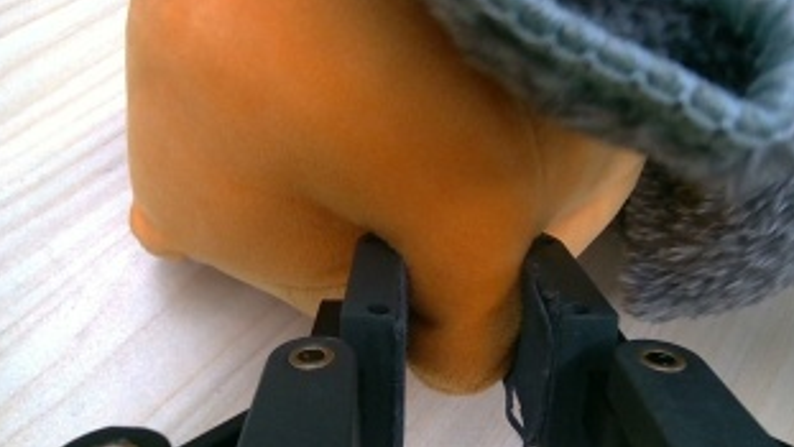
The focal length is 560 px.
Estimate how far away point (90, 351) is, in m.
0.145
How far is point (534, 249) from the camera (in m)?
0.094
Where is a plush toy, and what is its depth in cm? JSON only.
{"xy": [425, 93], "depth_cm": 9.1}
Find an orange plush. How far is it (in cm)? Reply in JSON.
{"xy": [322, 131], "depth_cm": 9.4}
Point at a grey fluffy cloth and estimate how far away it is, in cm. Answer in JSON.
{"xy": [649, 34], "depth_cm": 8.3}
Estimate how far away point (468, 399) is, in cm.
15.9
